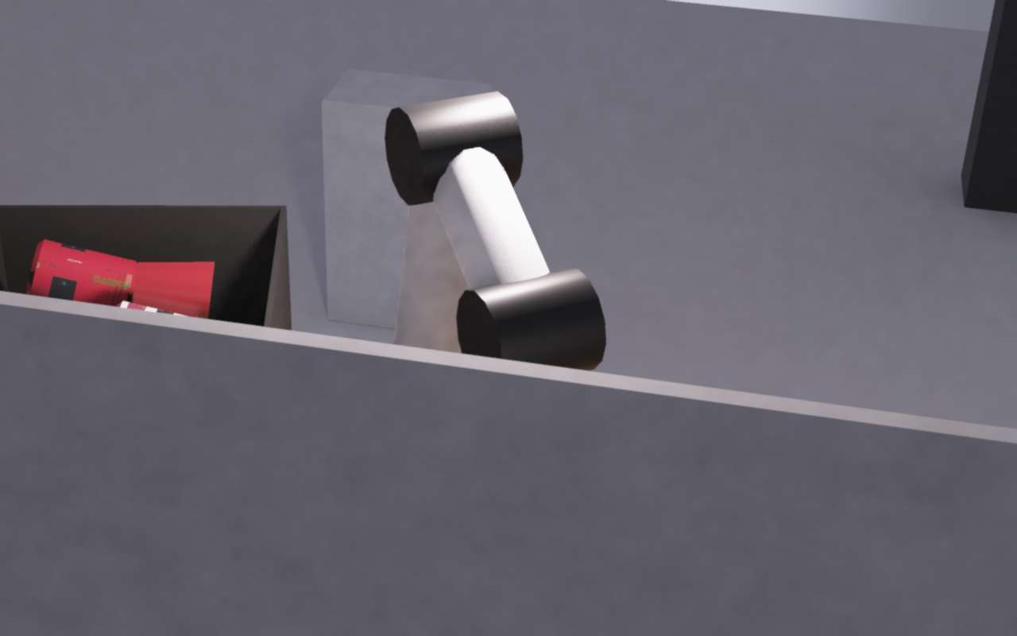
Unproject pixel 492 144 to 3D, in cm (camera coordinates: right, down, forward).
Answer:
(-1.7, -18.3, 167.3)

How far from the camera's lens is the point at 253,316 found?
2.269 metres

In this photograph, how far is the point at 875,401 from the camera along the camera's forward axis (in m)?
3.849

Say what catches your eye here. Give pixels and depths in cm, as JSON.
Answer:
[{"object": "jar", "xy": [81, 275], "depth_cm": 206.4}]

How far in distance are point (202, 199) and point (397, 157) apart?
10.080ft

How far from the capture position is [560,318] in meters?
1.557

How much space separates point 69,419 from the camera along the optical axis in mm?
1377

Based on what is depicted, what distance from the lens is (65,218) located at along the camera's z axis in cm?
217.3

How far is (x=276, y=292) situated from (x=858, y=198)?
123.64 inches

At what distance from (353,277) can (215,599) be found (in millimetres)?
2594

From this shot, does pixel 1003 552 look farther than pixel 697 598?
No

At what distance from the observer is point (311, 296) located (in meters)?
4.199

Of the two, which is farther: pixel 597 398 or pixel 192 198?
pixel 192 198

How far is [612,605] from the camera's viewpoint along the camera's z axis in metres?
1.358

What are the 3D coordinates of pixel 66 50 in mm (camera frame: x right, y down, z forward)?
(-1581, -956, 5662)

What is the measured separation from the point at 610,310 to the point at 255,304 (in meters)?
2.031

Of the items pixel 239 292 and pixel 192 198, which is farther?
pixel 192 198

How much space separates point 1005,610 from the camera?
1.278m
